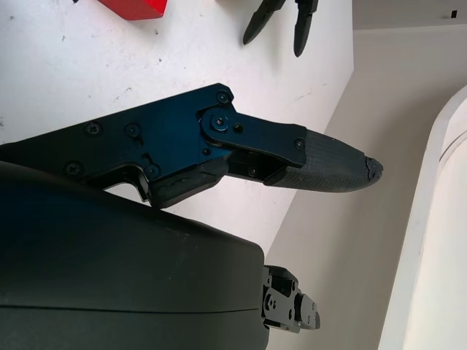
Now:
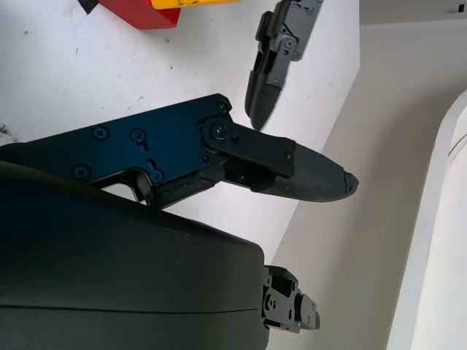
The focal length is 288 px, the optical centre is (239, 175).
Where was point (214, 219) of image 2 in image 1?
[205, 215]
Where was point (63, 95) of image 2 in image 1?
[50, 82]
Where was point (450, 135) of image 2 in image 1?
[442, 135]
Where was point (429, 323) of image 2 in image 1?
[422, 322]
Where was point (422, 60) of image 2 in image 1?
[415, 64]
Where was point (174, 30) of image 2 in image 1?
[161, 21]
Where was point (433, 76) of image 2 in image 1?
[426, 79]
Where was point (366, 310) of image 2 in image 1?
[360, 311]
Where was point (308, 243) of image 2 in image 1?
[302, 244]
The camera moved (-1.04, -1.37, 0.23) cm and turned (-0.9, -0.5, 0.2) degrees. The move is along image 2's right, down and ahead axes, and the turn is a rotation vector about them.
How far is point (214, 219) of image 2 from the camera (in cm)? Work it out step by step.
Match in image 1: (205, 215)
Lens distortion: small
With the camera's turn undone = (205, 215) rotated by (0.9, 0.5, -0.2) degrees = (208, 210)
Shift in y = 210 − 219 = -9 px, too small to triangulate
Estimated depth ≈ 45.4 cm
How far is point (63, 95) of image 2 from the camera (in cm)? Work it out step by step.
Match in image 1: (50, 82)
Lens distortion: small
With the camera's turn undone = (50, 82) rotated by (0.9, 0.5, -0.2) degrees = (52, 78)
Shift in y = 78 − 95 = -17 px
Pixels from centre = 78 − 175 = -97 px
Depth = (focal length × move down − pixels from centre × move ahead) ÷ shift = (288 × (-1.37) − (-97) × 0.23) ÷ (-17) = (-394.56 − (-22.31)) ÷ (-17) = -372.25 ÷ (-17) = 21.9 cm
